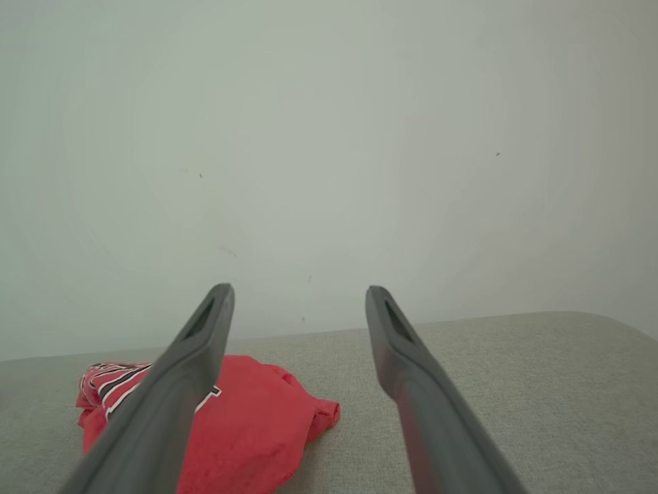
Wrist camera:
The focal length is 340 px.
The estimated depth of point (493,24) from the camera is 0.479 metres.
The distance from point (317,168) to point (344,302) is 0.238 metres.
Point (344,302) is at a depth of 0.606 metres.
Point (326,312) has a depth from the camera of 0.612 metres.
Point (601,357) and point (326,312) are 0.384 metres apart.
Seen from the camera, point (483,154) lies at a depth of 0.543 metres.
